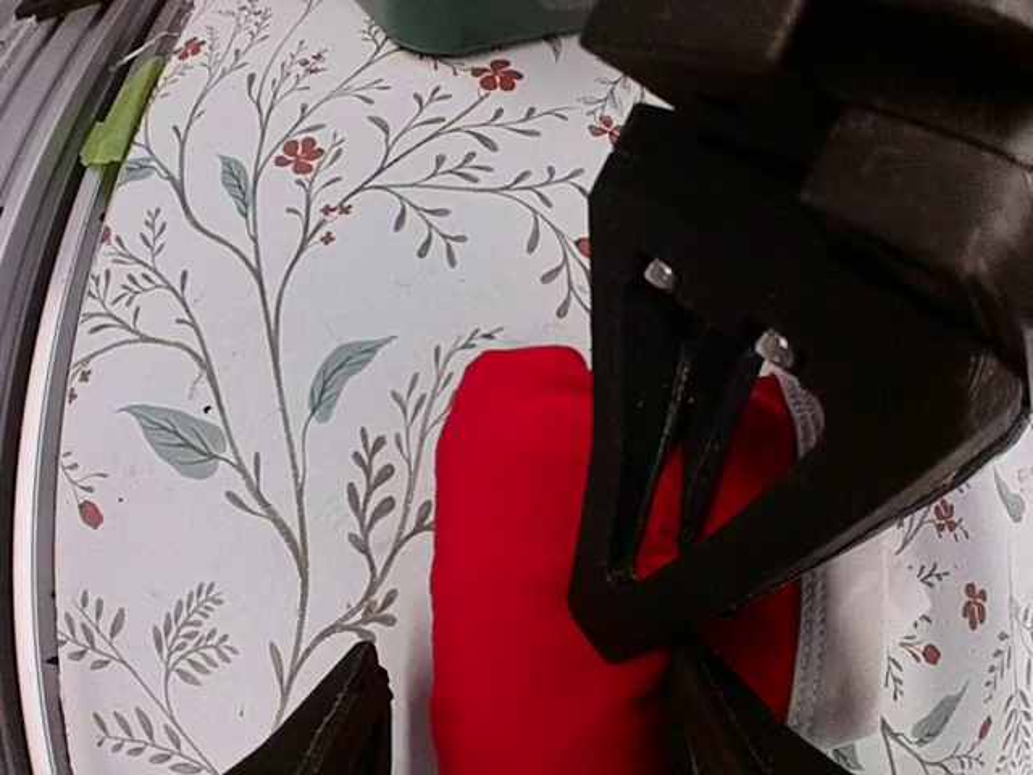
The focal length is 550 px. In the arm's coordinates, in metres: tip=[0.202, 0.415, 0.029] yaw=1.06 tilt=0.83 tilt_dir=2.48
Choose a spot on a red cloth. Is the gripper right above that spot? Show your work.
Red cloth: at (525, 701)
Where the gripper would land: (526, 665)
Offset right in the image ≈ -0.001 m
Offset up in the image ≈ -0.006 m
Image right, in the arm's axes = (cos(yaw), sin(yaw)) = (cos(1.06), sin(1.06)) = (0.489, 0.872)
Image up, in the arm's axes = (-sin(yaw), cos(yaw)) = (-0.872, 0.489)
Move = offset right · image right + offset up · image up = -0.001 · (0.489, 0.872) + (-0.006) · (-0.872, 0.489) = (0.005, -0.004) m
Goal = tip + move = (0.202, 0.415) + (0.005, -0.004) = (0.207, 0.411) m
Length of the move = √(0.005² + (-0.004)²) = 0.006 m
Lined up (within 0.02 m)? 0.006 < 0.02, so yes
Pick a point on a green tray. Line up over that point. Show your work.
Green tray: at (439, 28)
Where the gripper would land: (526, 665)
Offset right in the image ≈ -0.025 m
Offset up in the image ≈ 0.190 m
Image right, in the arm's axes = (cos(yaw), sin(yaw)) = (cos(1.06), sin(1.06)) = (0.489, 0.872)
Image up, in the arm's axes = (-sin(yaw), cos(yaw)) = (-0.872, 0.489)
Move = offset right · image right + offset up · image up = -0.025 · (0.489, 0.872) + 0.190 · (-0.872, 0.489) = (-0.178, 0.071) m
Goal = tip + move = (0.202, 0.415) + (-0.178, 0.071) = (0.024, 0.486) m
Length of the move = √((-0.178)² + 0.071²) = 0.192 m
Already lined up (within 0.02 m)? 0.192 ≥ 0.02, so no
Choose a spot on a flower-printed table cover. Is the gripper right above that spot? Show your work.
Flower-printed table cover: at (346, 217)
Where the gripper would land: (526, 665)
Offset right in the image ≈ -0.047 m
Offset up in the image ≈ 0.114 m
Image right, in the arm's axes = (cos(yaw), sin(yaw)) = (cos(1.06), sin(1.06)) = (0.489, 0.872)
Image up, in the arm's axes = (-sin(yaw), cos(yaw)) = (-0.872, 0.489)
Move = offset right · image right + offset up · image up = -0.047 · (0.489, 0.872) + 0.114 · (-0.872, 0.489) = (-0.122, 0.015) m
Goal = tip + move = (0.202, 0.415) + (-0.122, 0.015) = (0.080, 0.430) m
Length of the move = √((-0.122)² + 0.015²) = 0.123 m
Lined up (within 0.02 m)? 0.123 ≥ 0.02, so no
